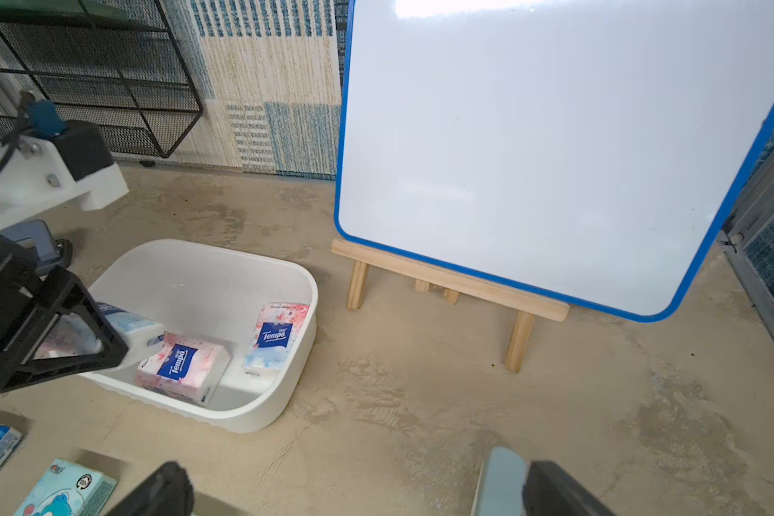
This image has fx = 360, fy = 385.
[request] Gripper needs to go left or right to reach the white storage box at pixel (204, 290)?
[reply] left
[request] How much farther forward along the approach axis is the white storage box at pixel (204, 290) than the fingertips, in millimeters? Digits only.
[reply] 337
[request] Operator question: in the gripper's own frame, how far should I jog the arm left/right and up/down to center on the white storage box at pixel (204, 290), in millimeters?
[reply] 196 to the left, then 127 down
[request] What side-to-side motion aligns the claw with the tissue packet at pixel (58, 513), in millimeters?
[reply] 237 to the left
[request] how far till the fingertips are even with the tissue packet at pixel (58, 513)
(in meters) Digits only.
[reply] 0.112
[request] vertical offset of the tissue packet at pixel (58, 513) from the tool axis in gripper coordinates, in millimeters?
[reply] 193 down
